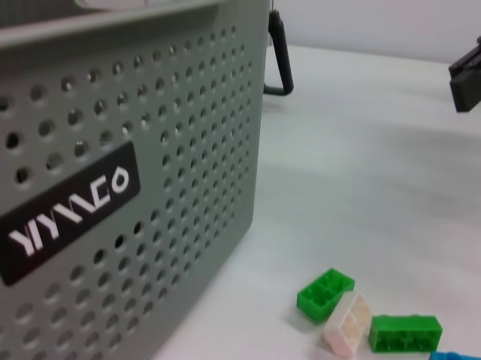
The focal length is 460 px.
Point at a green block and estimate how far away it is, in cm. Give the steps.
Pixel: (318, 300)
Edges: (313, 282), (337, 304)
Apparent size = √((337 − 313)² + (304 − 282)²) = 33 px
Real size ≈ 1.7 cm
Distance = focal length × real size / apparent size = 460 × 1.7 / 33 = 23.7 cm
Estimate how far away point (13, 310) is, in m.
0.13
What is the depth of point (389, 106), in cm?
55.0
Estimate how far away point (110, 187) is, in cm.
15.5
